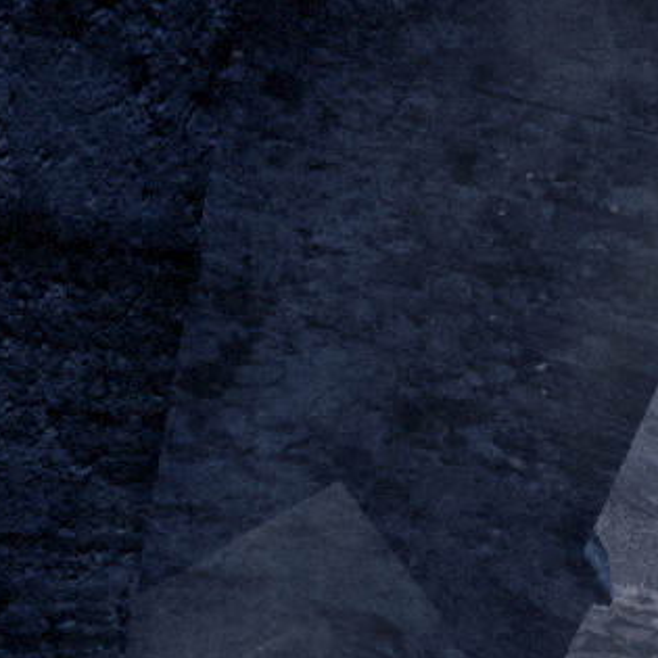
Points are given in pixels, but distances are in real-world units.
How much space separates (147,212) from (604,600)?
418 centimetres

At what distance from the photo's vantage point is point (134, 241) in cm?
106

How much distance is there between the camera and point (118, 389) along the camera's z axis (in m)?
1.14

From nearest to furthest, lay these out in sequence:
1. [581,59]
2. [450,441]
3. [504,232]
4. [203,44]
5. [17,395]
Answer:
[203,44] < [17,395] < [581,59] < [504,232] < [450,441]

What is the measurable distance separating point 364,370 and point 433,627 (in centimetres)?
188

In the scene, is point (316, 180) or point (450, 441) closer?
point (316, 180)

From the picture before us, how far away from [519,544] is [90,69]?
4071 mm

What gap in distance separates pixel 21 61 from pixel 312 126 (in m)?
2.79

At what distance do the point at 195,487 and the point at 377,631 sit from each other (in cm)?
175

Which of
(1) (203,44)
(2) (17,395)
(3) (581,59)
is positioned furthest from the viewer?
(3) (581,59)

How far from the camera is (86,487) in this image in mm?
1182

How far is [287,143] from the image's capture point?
11.8ft

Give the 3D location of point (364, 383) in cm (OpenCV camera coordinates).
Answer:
(20, 36, 432)

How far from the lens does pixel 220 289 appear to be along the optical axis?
3734 millimetres

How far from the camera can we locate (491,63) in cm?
381

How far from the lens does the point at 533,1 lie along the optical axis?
3705mm

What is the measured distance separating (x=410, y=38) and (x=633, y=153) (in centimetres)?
128

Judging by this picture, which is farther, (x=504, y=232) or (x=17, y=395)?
(x=504, y=232)

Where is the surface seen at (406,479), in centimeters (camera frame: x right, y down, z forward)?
(48, 100, 441)

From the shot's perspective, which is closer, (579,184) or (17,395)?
(17,395)

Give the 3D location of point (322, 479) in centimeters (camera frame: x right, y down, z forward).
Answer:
(-6, 103, 448)

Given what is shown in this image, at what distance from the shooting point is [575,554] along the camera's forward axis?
425cm

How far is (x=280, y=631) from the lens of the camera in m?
4.86
